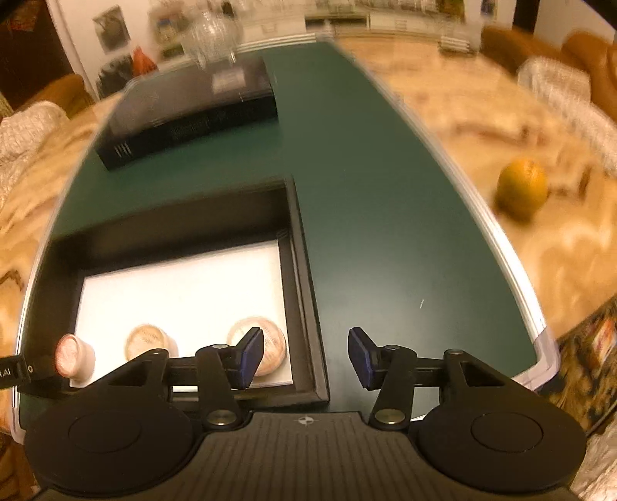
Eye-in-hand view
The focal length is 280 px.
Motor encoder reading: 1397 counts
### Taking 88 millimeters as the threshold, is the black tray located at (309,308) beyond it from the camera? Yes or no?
Yes

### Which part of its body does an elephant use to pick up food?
Its trunk

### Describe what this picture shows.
A black two-fingered gripper is above a dark green surface with a dark-rimmed box holding a few small round wooden-looking pieces, with another dark box behind it and a tan patterned surface around.

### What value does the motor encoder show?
1397 counts

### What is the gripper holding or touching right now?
The gripper doesn't appear to be holding anything, as its black fingers are open and apart.

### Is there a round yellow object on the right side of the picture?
Yes, there is a round yellow object on the right side.

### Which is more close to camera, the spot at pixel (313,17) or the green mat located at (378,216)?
The green mat located at (378,216), by the look of it.

